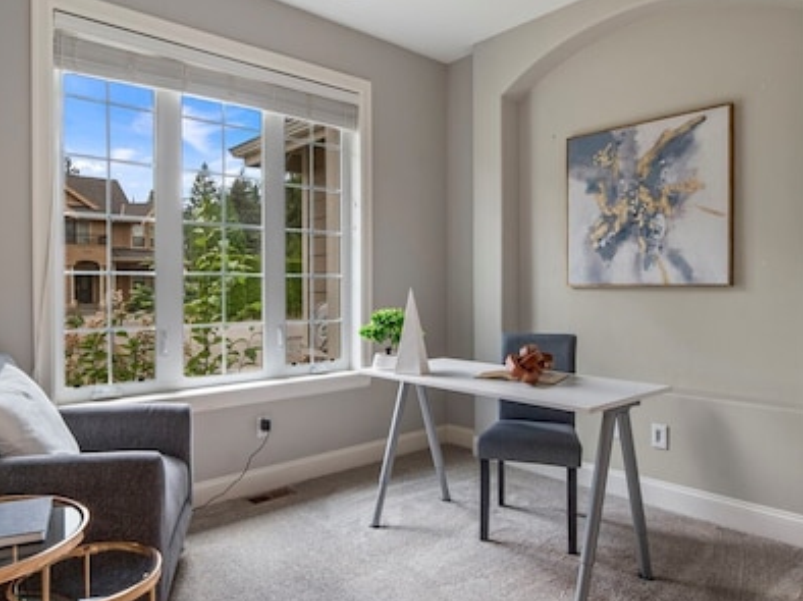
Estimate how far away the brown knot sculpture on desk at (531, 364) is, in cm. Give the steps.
Endpoints: (505, 364), (552, 364)
Actual span ≈ 20.1 cm
Apparent span = 552 − 505 = 47 px
Focal length ≈ 580 px
Distance = focal length × actual span ÷ apparent span = 580 × 20.1 ÷ 47 = 248.0 cm
